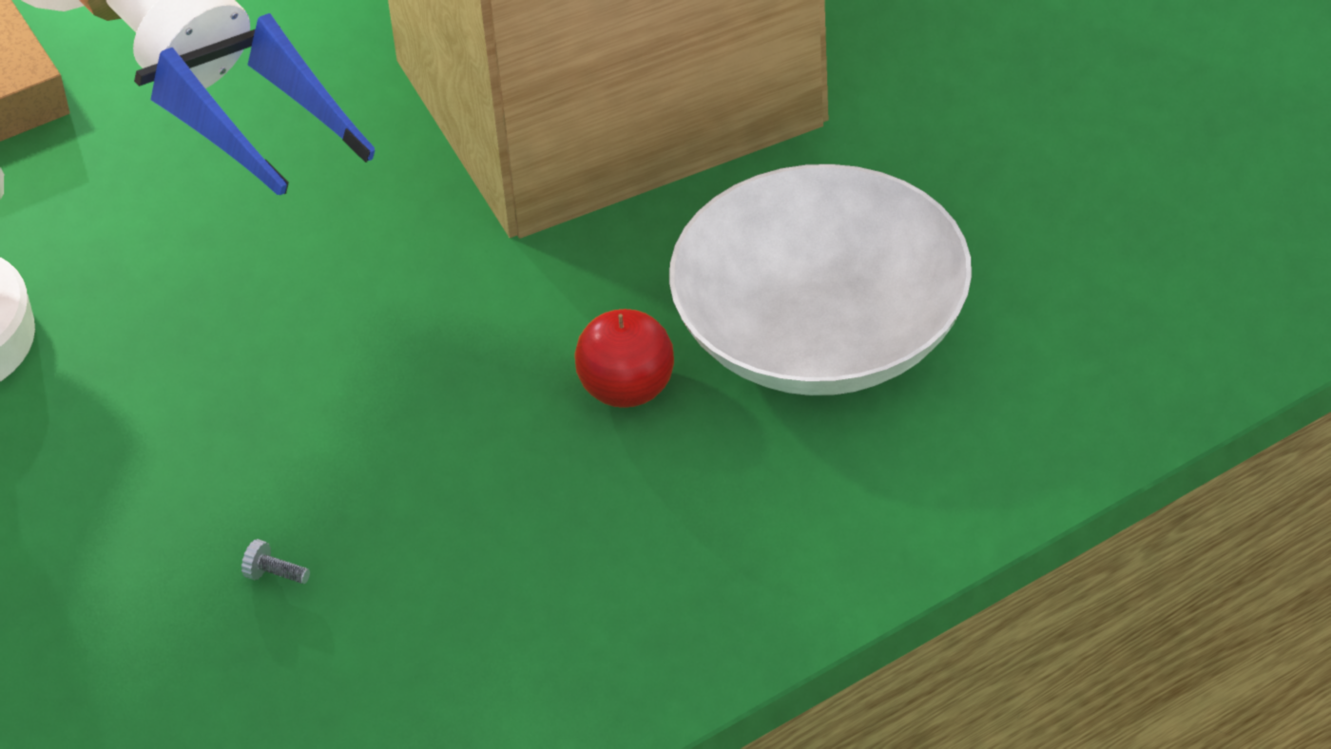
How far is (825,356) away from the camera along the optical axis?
2341 millimetres

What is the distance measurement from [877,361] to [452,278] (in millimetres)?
286

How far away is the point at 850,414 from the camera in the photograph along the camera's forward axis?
231.2 centimetres

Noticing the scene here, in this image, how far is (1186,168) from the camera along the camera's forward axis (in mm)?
2442

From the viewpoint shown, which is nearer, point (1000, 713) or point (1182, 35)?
point (1182, 35)

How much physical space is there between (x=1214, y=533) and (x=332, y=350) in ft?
3.104

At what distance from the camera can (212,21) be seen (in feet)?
7.277

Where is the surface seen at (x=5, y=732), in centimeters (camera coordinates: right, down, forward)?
(-38.6, 20.9, 218.0)

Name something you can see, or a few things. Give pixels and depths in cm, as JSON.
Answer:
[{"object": "bowl", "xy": [820, 278], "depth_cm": 238.7}]

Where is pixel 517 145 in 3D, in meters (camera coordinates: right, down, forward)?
(-0.094, -0.146, 2.374)

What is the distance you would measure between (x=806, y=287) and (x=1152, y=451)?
254 millimetres

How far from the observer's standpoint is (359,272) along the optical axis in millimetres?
2419

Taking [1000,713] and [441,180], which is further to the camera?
[1000,713]

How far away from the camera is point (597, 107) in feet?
7.817

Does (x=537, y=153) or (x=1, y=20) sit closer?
(x=537, y=153)

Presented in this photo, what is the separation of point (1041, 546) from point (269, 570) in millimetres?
463

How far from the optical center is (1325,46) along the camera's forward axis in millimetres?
2513

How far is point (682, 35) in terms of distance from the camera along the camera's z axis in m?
2.372
